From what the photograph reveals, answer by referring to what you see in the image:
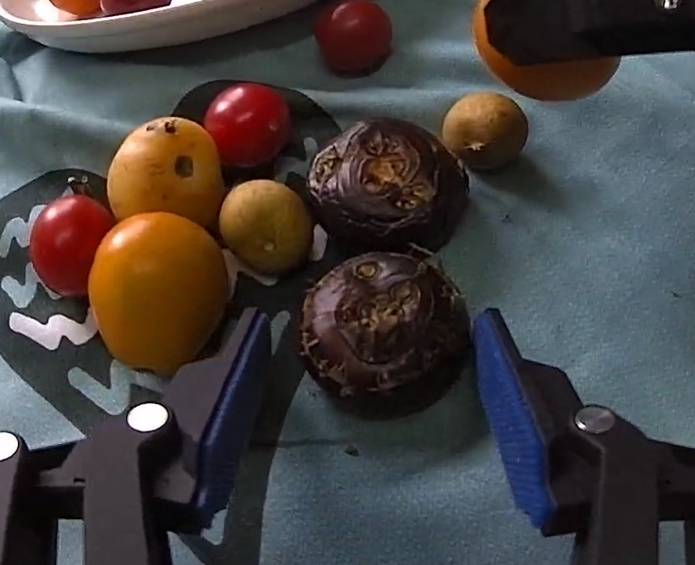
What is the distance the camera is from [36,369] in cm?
14.0

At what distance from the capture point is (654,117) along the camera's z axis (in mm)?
169

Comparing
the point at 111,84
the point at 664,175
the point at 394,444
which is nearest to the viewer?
the point at 394,444

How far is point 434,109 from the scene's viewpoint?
0.578 ft

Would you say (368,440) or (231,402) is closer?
(231,402)

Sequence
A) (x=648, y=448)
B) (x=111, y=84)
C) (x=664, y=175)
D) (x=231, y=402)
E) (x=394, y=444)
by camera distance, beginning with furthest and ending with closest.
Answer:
(x=111, y=84) > (x=664, y=175) > (x=394, y=444) > (x=231, y=402) > (x=648, y=448)

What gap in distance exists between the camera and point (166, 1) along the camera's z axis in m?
0.203

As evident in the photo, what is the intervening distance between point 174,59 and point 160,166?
87mm

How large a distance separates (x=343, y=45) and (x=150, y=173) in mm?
94

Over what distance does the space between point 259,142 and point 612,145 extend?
124 mm

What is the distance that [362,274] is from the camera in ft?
0.422

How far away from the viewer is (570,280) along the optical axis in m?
0.145

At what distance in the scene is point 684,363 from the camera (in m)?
0.125

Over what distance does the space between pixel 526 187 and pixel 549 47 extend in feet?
0.253

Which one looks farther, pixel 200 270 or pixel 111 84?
pixel 111 84

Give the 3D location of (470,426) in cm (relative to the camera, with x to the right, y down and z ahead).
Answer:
(3.0, 3.7, 12.6)

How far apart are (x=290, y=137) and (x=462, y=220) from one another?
0.220ft

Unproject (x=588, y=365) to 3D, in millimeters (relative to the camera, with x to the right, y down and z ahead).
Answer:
(65, 25, 130)

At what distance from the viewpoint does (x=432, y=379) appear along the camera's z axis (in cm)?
11.9

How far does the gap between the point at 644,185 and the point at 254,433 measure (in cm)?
14.7

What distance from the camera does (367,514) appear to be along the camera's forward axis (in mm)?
116

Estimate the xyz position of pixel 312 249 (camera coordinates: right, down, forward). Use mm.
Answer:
(-11, -10, 157)
